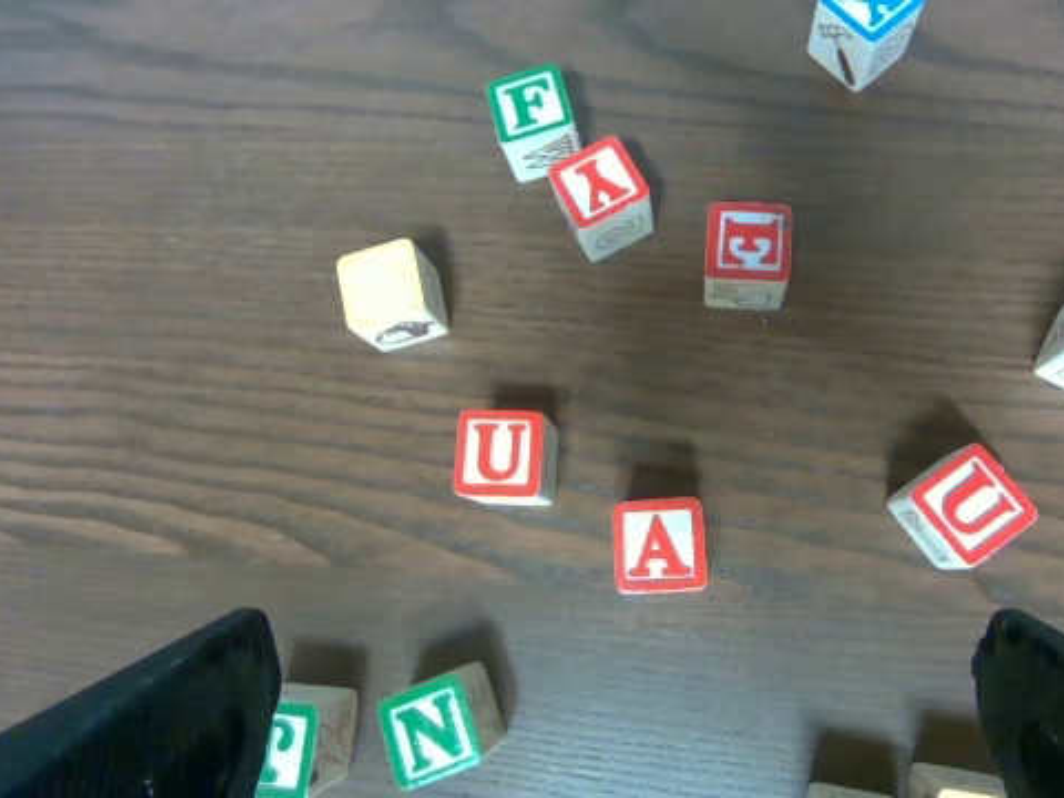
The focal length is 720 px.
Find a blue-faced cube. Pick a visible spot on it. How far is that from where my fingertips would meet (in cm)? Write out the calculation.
Where the fingertips would meet: pixel (611, 655), depth ≈ 9.5 cm
Blue-faced cube: pixel (876, 36), depth ≈ 27.3 cm
Forward = object depth - fingertip depth = 27.3 - 9.5 = 17.8 cm
Right of the fingertips ≈ 9.9 cm
Down from the fingertips ≈ -17.3 cm
Distance = sqrt(forward^2 + right^2 + down^2) = sqrt(17.8^2 + 9.9^2 + (-17.3)^2) = 26.7 cm
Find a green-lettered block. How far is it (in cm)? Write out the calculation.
Position in the image: (528, 98)
Opposite edges: (520, 73), (547, 169)
Apparent size = sqrt((547 - 520)^2 + (169 - 73)^2) = 100 px
True size ≈ 3.8 cm
Depth = focal length * true size / apparent size = 720 * 3.8 / 100 = 27.4 cm
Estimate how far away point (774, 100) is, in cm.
30.6
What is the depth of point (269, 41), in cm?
34.2
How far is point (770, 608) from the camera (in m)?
0.26
